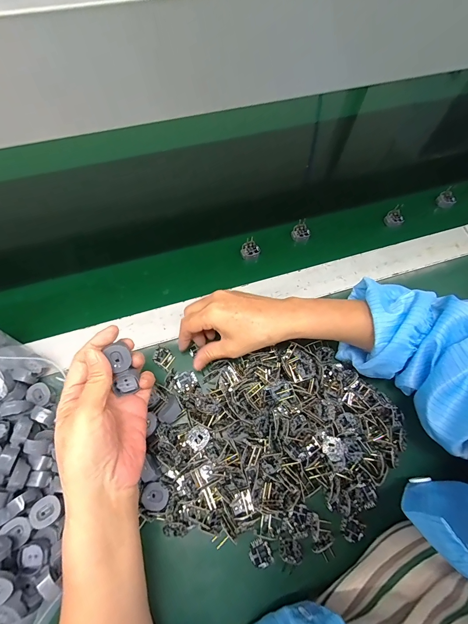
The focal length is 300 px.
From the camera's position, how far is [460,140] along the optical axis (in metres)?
0.889

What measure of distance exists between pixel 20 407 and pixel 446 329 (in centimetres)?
45.3

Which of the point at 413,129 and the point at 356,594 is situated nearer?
the point at 356,594

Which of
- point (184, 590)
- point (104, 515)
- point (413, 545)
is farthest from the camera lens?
point (184, 590)

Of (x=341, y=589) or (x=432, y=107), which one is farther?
(x=432, y=107)

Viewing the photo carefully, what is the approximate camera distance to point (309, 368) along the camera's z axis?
0.350 meters

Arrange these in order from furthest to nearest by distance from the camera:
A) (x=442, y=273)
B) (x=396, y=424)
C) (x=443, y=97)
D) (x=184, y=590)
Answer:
(x=443, y=97) > (x=442, y=273) > (x=396, y=424) > (x=184, y=590)

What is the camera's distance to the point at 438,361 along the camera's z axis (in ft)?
0.987

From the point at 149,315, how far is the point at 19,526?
0.249 m

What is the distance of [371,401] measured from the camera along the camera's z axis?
0.356m

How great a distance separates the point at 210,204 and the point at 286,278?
0.562 metres

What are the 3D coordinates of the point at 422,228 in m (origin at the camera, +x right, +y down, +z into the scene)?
(0.332, -0.146, 0.521)

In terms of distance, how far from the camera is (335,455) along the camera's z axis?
0.316 meters

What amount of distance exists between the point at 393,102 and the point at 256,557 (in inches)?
48.21

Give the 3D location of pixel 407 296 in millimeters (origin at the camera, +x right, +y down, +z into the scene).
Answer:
(190, -17, 323)

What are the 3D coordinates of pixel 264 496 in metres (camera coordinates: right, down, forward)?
(0.032, 0.195, 0.312)

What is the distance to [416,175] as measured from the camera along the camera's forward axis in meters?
1.055

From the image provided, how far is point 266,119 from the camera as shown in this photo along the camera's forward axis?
93.1 cm

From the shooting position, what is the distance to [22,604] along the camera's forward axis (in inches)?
10.12

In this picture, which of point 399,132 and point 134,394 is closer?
point 134,394

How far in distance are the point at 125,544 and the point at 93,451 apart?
0.085 meters

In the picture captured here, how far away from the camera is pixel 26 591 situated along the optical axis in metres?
0.267

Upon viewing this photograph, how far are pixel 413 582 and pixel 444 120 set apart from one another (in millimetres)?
1104
